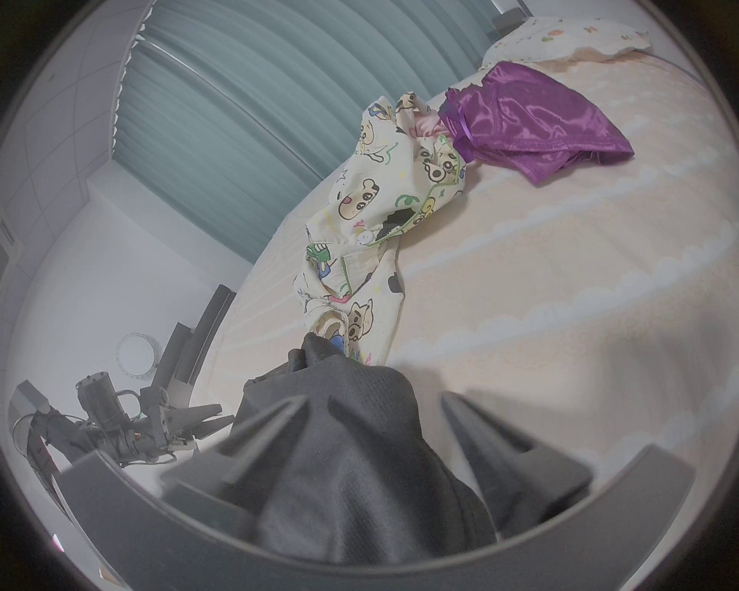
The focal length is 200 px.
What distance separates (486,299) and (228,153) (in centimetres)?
207.4

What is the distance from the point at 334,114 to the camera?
40.36 inches

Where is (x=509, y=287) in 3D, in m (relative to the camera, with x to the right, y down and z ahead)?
(0.089, -0.006, 0.110)

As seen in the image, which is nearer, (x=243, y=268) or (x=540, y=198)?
(x=540, y=198)

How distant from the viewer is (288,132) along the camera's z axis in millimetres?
1137

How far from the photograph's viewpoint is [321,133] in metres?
1.143

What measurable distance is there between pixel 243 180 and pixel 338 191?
182.5 cm

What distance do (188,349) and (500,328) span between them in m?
2.592

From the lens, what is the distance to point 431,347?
0.128 metres

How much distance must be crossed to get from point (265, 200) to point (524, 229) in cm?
204.5

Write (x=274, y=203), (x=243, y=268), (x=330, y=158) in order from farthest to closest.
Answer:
1. (x=243, y=268)
2. (x=274, y=203)
3. (x=330, y=158)

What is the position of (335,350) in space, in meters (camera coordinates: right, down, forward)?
(-0.027, 0.043, 0.154)

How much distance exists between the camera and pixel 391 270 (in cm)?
18.3

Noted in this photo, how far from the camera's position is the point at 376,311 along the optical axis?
0.558 feet

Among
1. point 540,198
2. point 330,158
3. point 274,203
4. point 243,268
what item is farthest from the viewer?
point 243,268

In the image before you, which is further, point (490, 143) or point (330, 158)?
point (330, 158)

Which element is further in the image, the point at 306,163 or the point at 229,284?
the point at 229,284

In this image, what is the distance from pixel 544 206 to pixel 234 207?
2348 mm

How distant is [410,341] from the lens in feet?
0.465

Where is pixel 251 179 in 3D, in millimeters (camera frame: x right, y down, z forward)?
(-1034, -1033, 1451)

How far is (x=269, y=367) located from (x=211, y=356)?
0.727 metres

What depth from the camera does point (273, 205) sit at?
1.673 m

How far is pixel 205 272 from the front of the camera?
6.378ft
